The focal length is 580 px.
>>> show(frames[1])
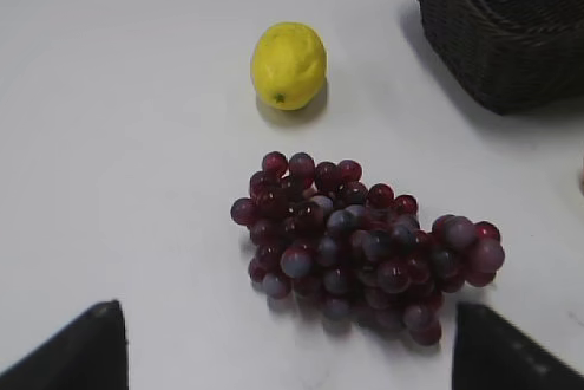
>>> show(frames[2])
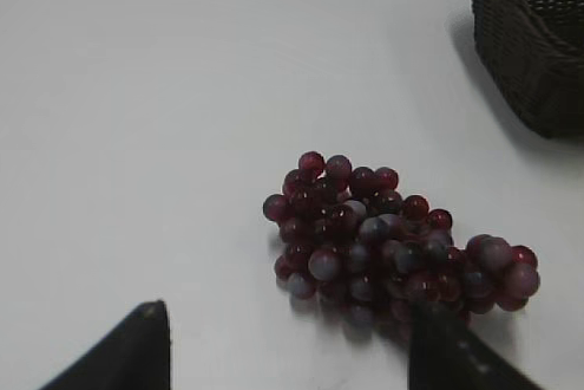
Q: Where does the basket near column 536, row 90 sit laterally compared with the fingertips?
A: 0.192 metres right
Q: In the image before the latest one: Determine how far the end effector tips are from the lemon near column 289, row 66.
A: 0.352 metres
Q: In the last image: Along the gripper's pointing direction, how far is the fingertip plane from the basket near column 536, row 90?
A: 0.338 metres
